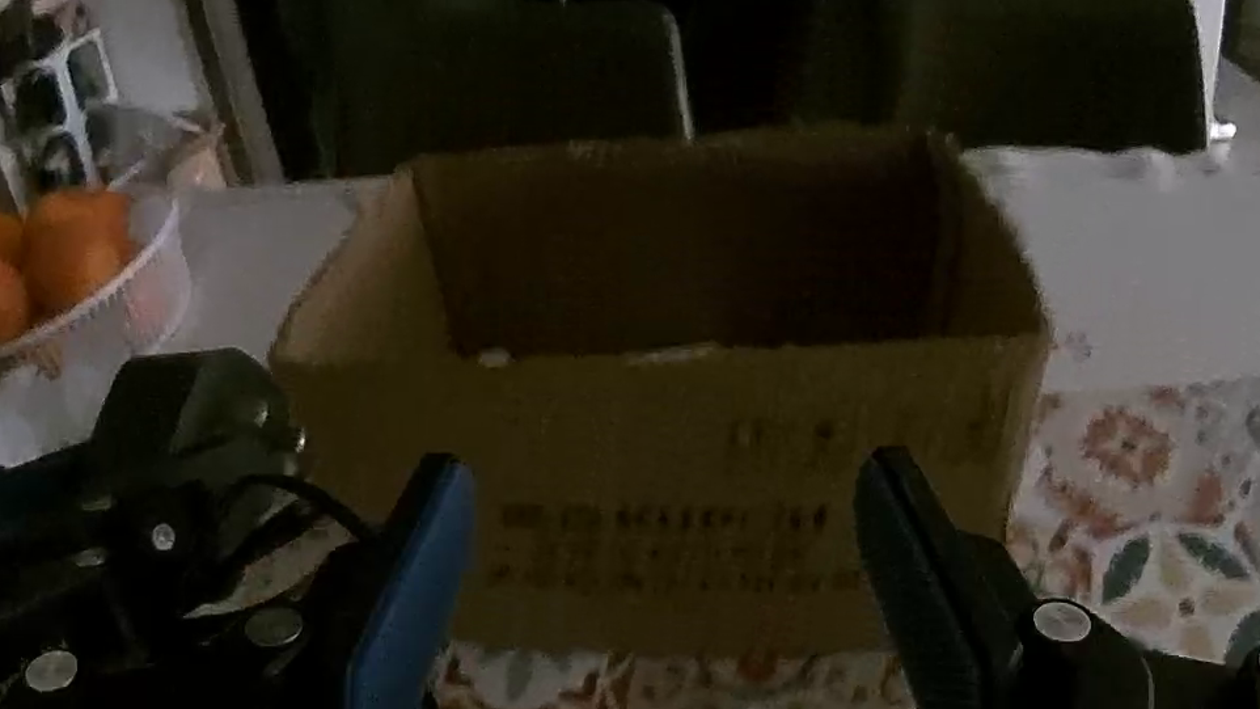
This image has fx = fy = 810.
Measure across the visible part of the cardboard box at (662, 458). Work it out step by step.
Real size ≈ 20.3 cm
Edges: (652, 142), (669, 653)
Size in pixels = √((669 − 652)² + (653 − 142)²) = 511 px
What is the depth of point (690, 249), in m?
0.351
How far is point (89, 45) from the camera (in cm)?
150.6
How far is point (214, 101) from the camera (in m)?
1.627
